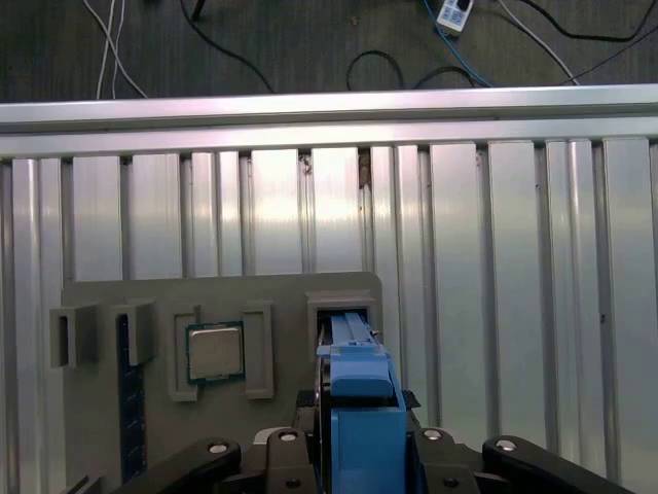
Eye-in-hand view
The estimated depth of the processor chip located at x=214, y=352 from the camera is 25.3cm.
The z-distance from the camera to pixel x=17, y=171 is 27.1cm.
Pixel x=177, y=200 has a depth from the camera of 27.3cm.
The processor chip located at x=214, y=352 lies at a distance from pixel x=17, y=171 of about 18.2cm.
